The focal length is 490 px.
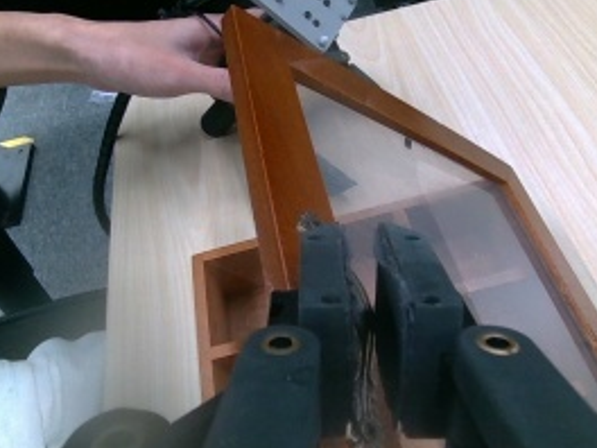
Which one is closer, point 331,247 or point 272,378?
point 272,378

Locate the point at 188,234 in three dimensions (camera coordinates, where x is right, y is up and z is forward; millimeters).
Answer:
(-83, -8, 379)

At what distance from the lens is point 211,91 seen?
321 millimetres

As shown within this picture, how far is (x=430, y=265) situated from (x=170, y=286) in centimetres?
29.3

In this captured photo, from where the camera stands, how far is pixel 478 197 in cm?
29.4

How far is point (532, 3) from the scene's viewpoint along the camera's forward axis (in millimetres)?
469

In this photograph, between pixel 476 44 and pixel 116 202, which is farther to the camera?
pixel 476 44

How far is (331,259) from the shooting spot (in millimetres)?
93

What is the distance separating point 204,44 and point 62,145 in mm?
1330

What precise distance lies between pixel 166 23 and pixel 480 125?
0.816ft

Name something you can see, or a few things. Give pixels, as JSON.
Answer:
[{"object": "glass-paned lid", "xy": [426, 207]}]

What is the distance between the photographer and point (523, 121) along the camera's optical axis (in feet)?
1.272

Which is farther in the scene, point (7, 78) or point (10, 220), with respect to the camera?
point (10, 220)

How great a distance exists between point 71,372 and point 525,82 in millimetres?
446

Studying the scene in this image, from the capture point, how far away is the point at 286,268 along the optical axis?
0.410 ft

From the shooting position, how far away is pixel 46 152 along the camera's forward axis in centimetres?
149.1

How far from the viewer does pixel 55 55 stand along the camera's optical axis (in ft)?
1.070

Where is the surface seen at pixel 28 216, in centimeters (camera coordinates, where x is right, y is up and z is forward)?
(-73.4, 2.1, 135.6)
